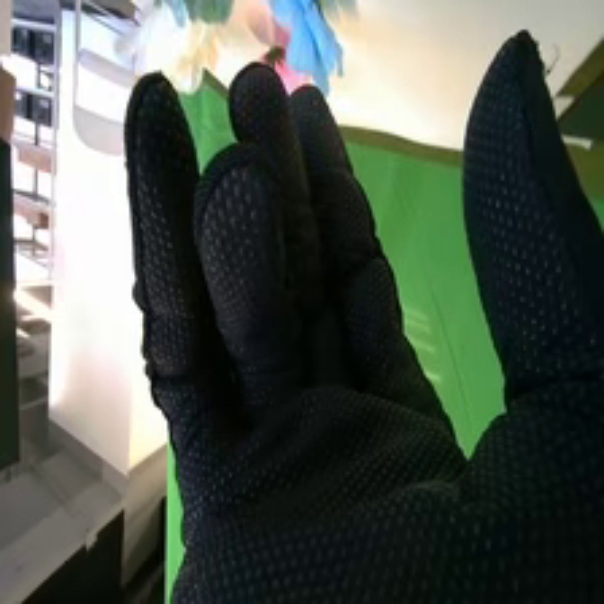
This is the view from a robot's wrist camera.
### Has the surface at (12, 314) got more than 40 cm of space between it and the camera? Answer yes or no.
Yes

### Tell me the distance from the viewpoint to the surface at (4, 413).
The estimated depth of the surface at (4, 413) from the camera is 57.7 cm.

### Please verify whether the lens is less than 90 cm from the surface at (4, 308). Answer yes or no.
Yes

